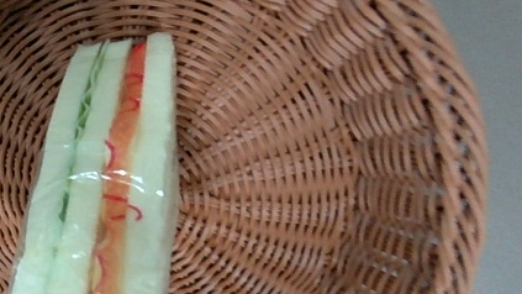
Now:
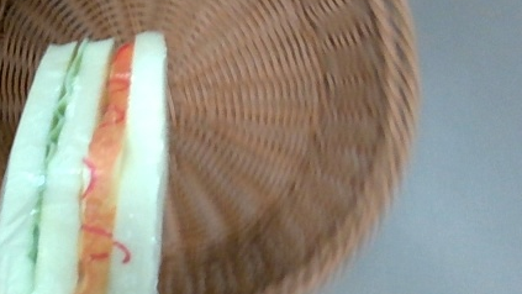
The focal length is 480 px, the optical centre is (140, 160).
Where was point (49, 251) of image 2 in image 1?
moved
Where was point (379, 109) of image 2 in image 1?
[424, 268]
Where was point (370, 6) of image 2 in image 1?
[437, 144]
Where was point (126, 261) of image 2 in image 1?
moved
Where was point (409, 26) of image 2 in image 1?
[483, 178]
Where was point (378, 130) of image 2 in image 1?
[418, 293]
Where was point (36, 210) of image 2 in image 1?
moved
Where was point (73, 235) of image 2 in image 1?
moved
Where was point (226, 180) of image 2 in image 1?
out of view
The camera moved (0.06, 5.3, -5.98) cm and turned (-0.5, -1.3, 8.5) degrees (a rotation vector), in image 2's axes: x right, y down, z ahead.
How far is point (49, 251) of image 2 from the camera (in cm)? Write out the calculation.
Same point in image 1: it moved, so can't triangulate
Depth ≈ 13.4 cm
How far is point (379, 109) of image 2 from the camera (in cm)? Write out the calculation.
Same point in image 1: (424, 268)
Lens distortion: small
Without the rotation = (424, 268) rotated by (0.5, 1.3, -8.5) degrees = (451, 221)
Parallax in y = 221 - 109 = 112 px
Pixels from centre = 221 - 160 = 61 px
Depth = (focal length * move down - pixels from centre * move ahead) / parallax = (480 * 5.3 - 61 * (-5.98)) / 112 = (2544 - (-364.78)) / 112 = 2908.78 / 112 = 26.0 cm
